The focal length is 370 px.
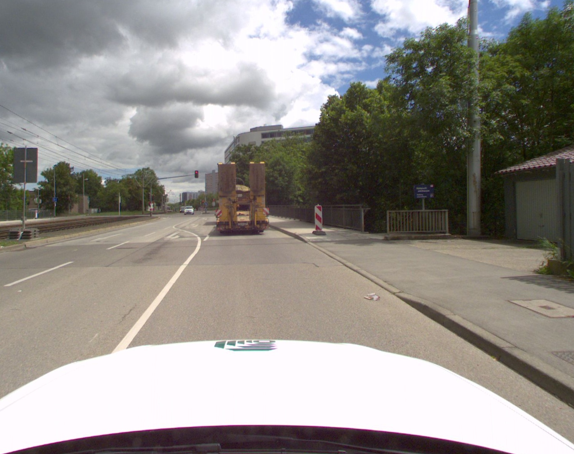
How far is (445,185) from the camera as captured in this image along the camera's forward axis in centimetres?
1604

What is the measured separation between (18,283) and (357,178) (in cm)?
1984

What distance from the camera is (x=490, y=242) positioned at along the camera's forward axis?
13.8 metres

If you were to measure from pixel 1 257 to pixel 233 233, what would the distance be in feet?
35.2

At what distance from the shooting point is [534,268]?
774cm

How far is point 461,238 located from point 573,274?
821 cm

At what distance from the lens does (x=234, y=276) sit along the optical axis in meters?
7.87

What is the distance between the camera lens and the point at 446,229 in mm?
16527

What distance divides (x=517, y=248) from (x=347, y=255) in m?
5.17

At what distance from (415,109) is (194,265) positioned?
10.6 m

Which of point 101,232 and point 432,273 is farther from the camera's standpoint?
point 101,232

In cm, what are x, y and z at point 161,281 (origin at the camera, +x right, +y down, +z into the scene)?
(-252, 106, 725)

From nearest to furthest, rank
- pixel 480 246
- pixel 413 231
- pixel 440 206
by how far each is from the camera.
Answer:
pixel 480 246
pixel 413 231
pixel 440 206

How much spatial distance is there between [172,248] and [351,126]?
43.2 feet

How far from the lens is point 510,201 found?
15.2 meters

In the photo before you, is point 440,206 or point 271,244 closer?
point 271,244

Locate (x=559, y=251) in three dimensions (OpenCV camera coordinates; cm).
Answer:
(481, 41, 745)

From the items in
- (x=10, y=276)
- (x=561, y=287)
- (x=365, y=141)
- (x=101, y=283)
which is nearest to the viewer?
(x=561, y=287)

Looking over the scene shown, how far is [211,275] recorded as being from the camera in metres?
7.95

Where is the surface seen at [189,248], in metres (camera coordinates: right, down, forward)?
(-3.43, 0.73, 12.66)

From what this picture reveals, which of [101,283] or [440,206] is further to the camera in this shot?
[440,206]

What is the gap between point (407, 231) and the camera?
14.8 m

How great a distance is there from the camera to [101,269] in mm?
8707
